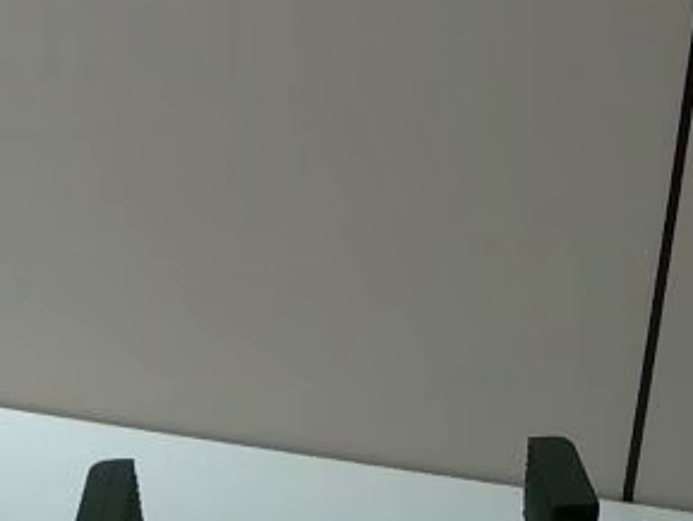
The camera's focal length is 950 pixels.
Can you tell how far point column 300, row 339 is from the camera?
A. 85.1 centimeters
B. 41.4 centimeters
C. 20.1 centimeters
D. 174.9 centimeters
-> B.
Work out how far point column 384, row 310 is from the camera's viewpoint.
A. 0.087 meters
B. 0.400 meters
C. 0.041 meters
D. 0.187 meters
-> B.
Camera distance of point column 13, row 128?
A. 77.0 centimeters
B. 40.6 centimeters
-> B.
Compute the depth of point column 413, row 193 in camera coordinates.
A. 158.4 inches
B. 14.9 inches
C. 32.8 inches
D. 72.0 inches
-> B.
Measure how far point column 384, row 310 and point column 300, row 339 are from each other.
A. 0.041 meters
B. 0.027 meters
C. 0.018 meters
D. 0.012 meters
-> A.
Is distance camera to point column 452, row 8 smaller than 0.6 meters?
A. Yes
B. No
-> A.
